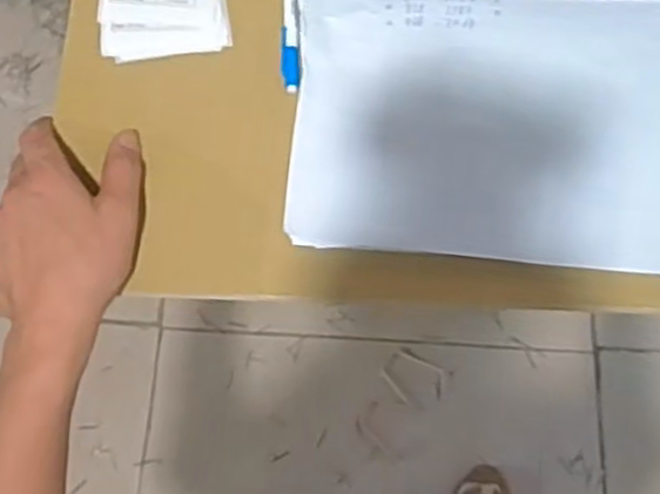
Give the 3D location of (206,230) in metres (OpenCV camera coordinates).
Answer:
(-0.078, -0.011, 0.541)

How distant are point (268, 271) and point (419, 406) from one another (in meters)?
1.087

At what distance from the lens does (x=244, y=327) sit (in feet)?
5.251

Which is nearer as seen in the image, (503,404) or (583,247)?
(583,247)

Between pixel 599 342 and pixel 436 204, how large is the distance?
1157 millimetres

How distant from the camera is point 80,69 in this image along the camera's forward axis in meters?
0.575

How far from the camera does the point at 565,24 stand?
58.5cm

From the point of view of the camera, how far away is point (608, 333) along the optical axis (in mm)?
1594

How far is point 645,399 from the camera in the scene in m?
1.549

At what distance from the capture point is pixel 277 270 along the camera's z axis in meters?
0.533

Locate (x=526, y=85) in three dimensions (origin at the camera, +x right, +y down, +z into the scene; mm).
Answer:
(128, -106, 568)

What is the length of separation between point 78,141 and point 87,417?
113.3 centimetres

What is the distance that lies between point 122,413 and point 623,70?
125.1 centimetres

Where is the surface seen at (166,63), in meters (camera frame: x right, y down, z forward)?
(-0.111, -0.124, 0.581)

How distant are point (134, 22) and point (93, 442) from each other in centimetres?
115.4

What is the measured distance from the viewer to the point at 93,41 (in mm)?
580

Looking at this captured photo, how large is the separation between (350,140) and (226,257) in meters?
0.110

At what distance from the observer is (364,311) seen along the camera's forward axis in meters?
1.591

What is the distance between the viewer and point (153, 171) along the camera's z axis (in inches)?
21.95
